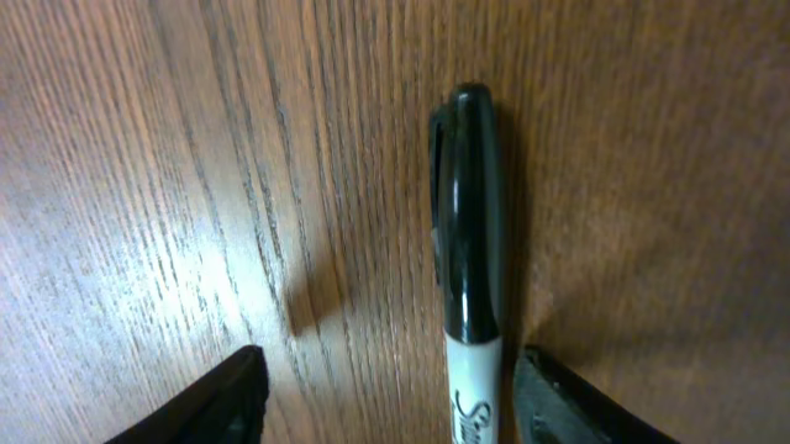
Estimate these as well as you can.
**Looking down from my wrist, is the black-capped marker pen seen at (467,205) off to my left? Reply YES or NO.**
NO

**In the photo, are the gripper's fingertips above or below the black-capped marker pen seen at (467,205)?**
The gripper's fingertips appear below the black-capped marker pen seen at (467,205) in the photo.

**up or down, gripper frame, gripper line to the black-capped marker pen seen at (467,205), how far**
Jog 0.042m up.

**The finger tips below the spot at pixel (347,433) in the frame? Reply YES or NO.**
NO.

